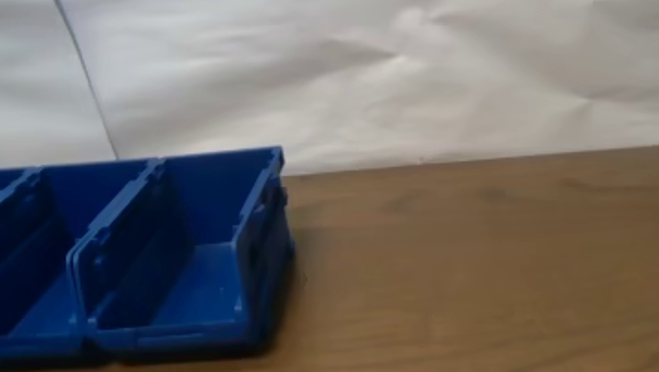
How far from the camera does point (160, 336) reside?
0.37 meters

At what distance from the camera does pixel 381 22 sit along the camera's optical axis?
1.816 ft

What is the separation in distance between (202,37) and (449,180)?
26.2 cm

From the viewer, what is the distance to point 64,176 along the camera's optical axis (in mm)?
505

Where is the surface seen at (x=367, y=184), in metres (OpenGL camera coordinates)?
(0.039, 0.001, -0.597)

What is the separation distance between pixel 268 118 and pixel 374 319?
272 millimetres

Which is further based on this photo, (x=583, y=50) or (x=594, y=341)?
(x=583, y=50)

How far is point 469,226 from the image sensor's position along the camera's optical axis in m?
0.49

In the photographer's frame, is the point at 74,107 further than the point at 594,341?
Yes

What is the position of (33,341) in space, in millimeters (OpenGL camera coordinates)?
(-175, -94, -378)

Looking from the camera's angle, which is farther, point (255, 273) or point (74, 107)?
point (74, 107)

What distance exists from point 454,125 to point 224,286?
27.8 centimetres

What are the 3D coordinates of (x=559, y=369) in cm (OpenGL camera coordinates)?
(13.3, -10.6, -32.6)

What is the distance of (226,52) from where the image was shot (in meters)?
0.58

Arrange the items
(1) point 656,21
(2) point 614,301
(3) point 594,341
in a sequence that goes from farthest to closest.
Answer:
(1) point 656,21 → (2) point 614,301 → (3) point 594,341

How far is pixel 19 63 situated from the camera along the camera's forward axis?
0.60 meters

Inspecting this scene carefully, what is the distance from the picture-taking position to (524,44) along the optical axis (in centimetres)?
55.0

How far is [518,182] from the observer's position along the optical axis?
21.88 inches

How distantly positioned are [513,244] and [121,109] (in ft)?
1.29

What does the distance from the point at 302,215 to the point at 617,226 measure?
273mm

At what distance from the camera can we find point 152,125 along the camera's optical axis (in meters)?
0.62

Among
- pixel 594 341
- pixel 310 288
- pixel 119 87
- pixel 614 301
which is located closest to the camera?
pixel 594 341

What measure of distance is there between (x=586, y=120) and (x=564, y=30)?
0.09 metres
